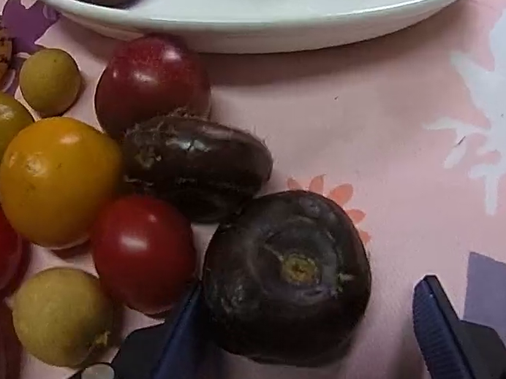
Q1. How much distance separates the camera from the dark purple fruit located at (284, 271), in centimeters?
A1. 10.9 cm

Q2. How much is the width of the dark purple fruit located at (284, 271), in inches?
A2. 1.7 in

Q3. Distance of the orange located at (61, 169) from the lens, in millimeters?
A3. 107 mm

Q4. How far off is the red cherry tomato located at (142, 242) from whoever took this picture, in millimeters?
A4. 106 mm

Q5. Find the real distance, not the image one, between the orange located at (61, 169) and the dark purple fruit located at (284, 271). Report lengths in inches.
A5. 2.6 in

